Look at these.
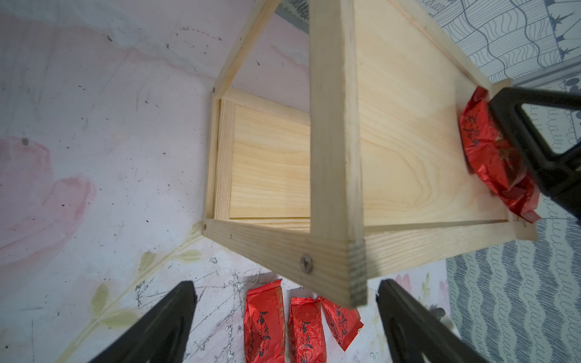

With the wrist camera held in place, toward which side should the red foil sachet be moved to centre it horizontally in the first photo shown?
Left
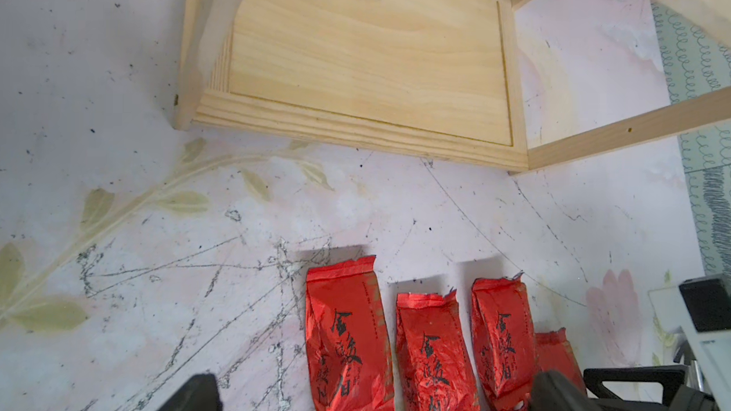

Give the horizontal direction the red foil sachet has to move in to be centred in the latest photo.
Left
